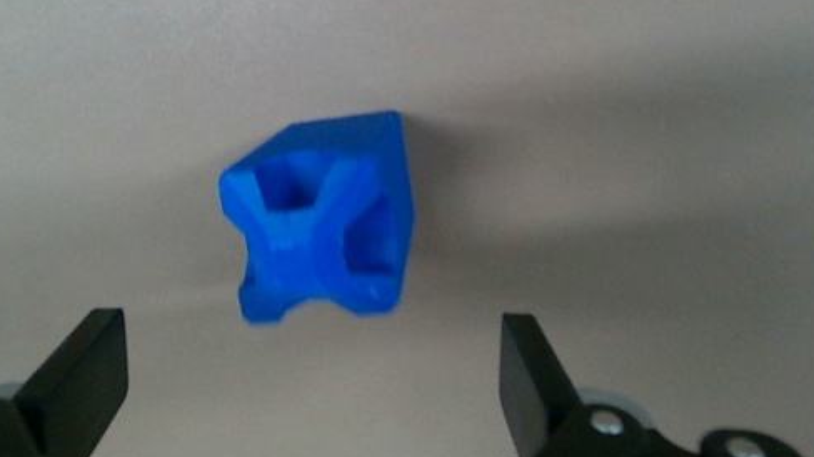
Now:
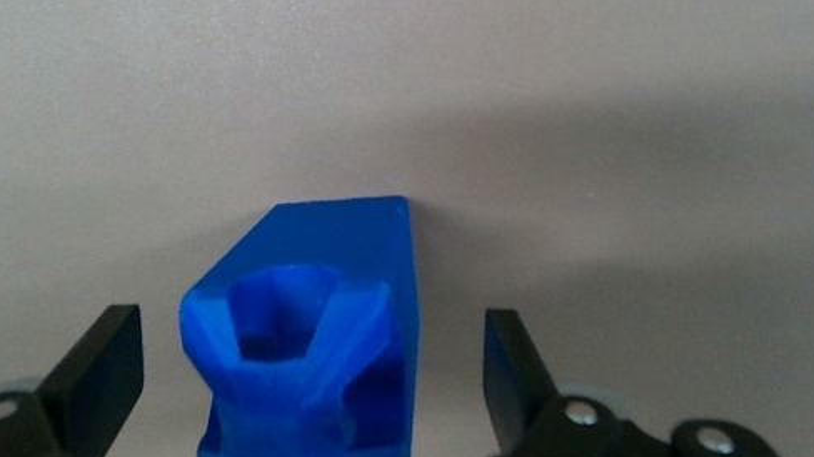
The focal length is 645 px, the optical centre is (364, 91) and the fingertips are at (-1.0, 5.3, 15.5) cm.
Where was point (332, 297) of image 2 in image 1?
[334, 164]
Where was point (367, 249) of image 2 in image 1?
[363, 138]
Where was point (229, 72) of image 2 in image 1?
[245, 15]
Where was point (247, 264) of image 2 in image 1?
[268, 154]
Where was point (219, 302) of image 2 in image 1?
[248, 176]
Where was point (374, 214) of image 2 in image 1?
[370, 120]
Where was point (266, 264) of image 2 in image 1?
[282, 152]
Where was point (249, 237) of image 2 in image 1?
[268, 141]
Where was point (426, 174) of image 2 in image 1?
[416, 92]
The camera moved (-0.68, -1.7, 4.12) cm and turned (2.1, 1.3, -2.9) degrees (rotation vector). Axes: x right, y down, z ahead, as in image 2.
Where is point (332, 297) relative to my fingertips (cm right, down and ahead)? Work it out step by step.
Same point in image 1: (334, 164)
Lens distortion: small
With the camera's turn undone = (334, 164) rotated by (-2.1, -1.3, 2.9) degrees = (315, 186)
Shift in y = 186 - 297 = -111 px
Pixels from centre = 186 - 91 = 95 px
Depth = (focal length * move down - pixels from centre * move ahead) / shift = (645 * (-1.7) - 95 * 4.12) / (-111) = (-1096.5 - 391.4) / (-111) = -1487.9 / (-111) = 13.4 cm
Right of the camera = (x - centre x) * depth / focal length = (332 - 364) * 13.4 / 645 = -0.7 cm
Down from the camera = (y - centre y) * depth / focal length = (297 - 91) * 13.4 / 645 = 4.3 cm
Offset = (right, down, depth) - fingertips = (-0.7, 4.3, 13.4) - (-1.0, 5.3, 15.5) = (0.3, -1.0, -2.1) cm
If I closed now, would that point be between the fingertips? maybe
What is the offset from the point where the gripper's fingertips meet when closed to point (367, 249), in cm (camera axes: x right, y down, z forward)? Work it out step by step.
Same point in image 1: (363, 138)
Lens distortion: small
With the camera's turn undone = (363, 138) rotated by (-2.1, -1.3, 2.9) degrees = (345, 161)
Shift in y = 161 - 249 = -88 px
Pixels from centre = 161 - 91 = 70 px
Depth = (focal length * move down - pixels from centre * move ahead) / shift = (645 * (-1.7) - 70 * 4.12) / (-88) = (-1096.5 - 288.4) / (-88) = -1384.9 / (-88) = 15.7 cm
Right of the camera = (x - centre x) * depth / focal length = (367 - 364) * 15.7 / 645 = 0.1 cm
Down from the camera = (y - centre y) * depth / focal length = (249 - 91) * 15.7 / 645 = 3.8 cm
Offset = (right, down, depth) - fingertips = (0.1, 3.8, 15.7) - (-1.0, 5.3, 15.5) = (1.1, -1.5, 0.2) cm
If I closed now, would that point be between the fingertips? maybe
